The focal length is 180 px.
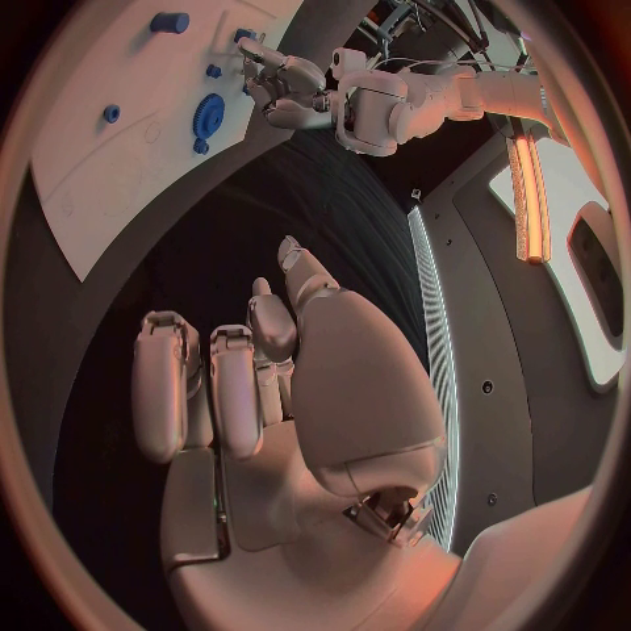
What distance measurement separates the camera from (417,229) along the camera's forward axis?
90.29 inches

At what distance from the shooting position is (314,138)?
1391 millimetres

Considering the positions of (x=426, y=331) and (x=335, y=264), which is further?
(x=426, y=331)

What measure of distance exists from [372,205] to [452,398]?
5.314 feet

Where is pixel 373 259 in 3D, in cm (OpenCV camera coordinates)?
(47.0, -33.8, 125.3)

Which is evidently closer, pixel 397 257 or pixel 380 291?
pixel 380 291

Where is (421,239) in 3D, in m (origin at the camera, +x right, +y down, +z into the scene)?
(1.558, -0.861, 2.133)

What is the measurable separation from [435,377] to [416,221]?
2.089 metres

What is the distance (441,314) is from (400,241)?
80.7 centimetres

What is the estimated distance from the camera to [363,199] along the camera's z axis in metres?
1.538

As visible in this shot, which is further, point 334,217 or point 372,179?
point 372,179

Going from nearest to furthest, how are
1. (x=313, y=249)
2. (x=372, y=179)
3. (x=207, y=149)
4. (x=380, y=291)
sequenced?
(x=207, y=149), (x=313, y=249), (x=380, y=291), (x=372, y=179)

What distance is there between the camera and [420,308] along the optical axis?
1.596 meters

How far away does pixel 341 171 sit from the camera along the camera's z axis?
4.750 feet

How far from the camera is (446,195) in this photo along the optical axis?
1981 mm

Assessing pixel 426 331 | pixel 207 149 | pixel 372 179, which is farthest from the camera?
pixel 372 179

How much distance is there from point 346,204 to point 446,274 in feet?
4.328

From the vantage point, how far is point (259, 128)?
36.8cm

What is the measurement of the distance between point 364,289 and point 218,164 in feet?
3.029

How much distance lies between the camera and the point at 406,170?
2240 mm

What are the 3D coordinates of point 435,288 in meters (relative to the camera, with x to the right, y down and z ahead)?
(1.370, -0.240, 1.655)

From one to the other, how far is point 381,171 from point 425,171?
29.28 inches

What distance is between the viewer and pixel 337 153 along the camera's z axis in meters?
1.584
